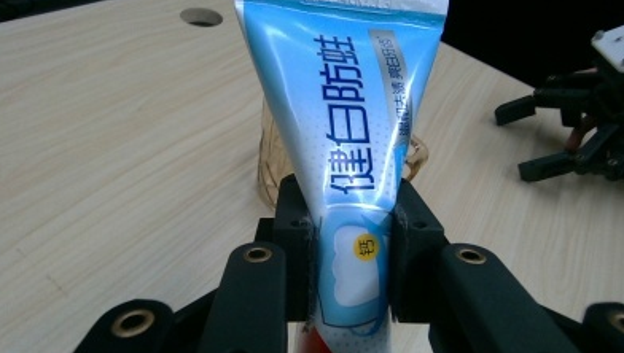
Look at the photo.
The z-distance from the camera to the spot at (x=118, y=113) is eleven inches.
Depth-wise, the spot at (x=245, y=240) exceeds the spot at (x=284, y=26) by six inches.
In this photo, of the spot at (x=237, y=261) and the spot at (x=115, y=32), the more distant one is the spot at (x=115, y=32).
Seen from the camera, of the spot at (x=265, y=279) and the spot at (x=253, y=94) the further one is the spot at (x=253, y=94).
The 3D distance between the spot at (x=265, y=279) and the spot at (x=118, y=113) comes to eleven inches.
